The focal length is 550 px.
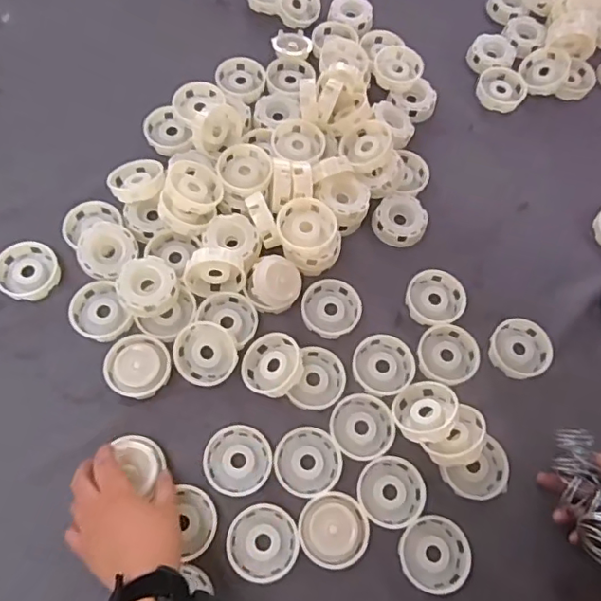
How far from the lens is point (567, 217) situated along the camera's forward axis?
0.696 meters

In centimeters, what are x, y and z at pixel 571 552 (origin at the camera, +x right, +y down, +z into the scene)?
(26.1, 24.2, 53.1)

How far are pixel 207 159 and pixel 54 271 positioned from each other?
22.4 centimetres

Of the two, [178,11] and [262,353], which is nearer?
[262,353]

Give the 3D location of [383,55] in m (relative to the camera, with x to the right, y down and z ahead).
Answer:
(0.116, -0.341, 0.768)

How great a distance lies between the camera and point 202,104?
0.713m

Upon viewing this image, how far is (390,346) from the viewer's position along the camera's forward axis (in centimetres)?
61.0

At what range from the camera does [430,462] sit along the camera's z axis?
55.5cm

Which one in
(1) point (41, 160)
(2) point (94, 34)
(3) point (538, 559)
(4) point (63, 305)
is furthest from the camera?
(2) point (94, 34)

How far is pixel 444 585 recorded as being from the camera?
518mm

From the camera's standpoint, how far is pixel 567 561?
0.529 meters

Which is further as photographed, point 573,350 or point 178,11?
point 178,11

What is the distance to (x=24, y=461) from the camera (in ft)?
1.819

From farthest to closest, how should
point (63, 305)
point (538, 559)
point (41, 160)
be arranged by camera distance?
point (41, 160)
point (63, 305)
point (538, 559)

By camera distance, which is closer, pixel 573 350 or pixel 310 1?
pixel 573 350

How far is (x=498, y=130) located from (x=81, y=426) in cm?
63.5

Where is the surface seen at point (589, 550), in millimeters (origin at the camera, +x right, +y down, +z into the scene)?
(267, 231, 509)

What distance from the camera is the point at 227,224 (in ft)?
2.053

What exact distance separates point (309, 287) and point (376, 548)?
280 mm

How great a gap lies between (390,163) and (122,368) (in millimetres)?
388

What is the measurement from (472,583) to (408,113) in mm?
560

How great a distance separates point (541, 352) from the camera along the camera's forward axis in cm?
61.3

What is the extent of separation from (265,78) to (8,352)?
0.481 metres
